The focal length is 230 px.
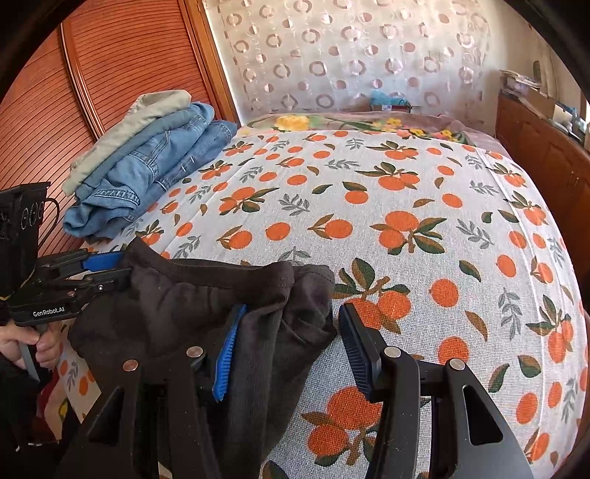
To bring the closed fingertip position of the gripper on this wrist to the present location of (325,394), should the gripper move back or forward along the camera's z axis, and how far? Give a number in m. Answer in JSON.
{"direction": "back", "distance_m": 0.028}

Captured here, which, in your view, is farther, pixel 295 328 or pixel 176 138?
pixel 176 138

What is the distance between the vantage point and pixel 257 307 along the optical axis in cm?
12.0

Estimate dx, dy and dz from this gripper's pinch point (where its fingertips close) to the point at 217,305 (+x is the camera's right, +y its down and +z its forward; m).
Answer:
(-0.048, -0.002, 0.005)

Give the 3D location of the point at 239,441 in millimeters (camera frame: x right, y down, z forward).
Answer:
(-25, 88, 76)

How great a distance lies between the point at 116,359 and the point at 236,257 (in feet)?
0.430

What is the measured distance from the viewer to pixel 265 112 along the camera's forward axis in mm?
1901

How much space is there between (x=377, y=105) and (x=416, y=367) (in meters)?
1.912

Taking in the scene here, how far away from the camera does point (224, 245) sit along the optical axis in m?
0.191

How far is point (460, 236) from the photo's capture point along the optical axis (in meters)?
0.144

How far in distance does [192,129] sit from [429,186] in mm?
326

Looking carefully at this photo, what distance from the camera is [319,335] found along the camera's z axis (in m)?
0.115

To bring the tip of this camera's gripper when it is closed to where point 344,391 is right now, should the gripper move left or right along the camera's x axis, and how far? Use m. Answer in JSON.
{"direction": "right", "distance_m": 0.026}

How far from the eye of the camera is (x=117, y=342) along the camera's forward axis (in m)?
0.129

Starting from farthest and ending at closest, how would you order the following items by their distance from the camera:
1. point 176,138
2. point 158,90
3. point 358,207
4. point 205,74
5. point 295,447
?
point 205,74, point 158,90, point 176,138, point 358,207, point 295,447

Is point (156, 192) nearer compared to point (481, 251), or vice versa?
point (481, 251)

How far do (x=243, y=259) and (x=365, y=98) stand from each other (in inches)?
77.52

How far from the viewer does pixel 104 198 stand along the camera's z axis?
7.64 inches

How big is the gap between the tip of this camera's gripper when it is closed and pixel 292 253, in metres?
0.053

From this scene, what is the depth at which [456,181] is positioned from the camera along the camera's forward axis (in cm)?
18.5

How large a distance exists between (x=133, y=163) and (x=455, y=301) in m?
0.351

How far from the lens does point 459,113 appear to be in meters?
1.242

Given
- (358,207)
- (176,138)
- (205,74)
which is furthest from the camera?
(205,74)

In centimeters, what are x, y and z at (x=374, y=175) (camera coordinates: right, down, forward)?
(8.4, -7.8, 21.4)

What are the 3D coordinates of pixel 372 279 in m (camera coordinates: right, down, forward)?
(0.051, 0.018, 0.140)

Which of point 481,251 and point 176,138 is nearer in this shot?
point 481,251

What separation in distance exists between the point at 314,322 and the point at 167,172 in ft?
0.954
